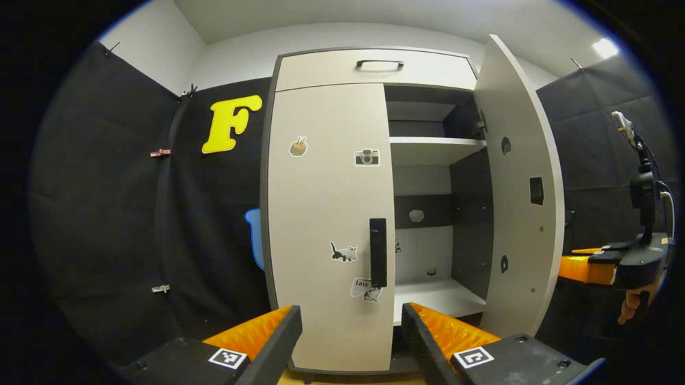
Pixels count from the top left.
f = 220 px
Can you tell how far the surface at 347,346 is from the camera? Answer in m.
Its depth is about 0.390 meters.
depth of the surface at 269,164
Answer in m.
It's 0.441 meters away.
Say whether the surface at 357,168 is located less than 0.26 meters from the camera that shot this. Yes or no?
No
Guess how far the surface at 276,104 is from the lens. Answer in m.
Around 0.457 meters.
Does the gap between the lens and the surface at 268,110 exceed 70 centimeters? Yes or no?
No
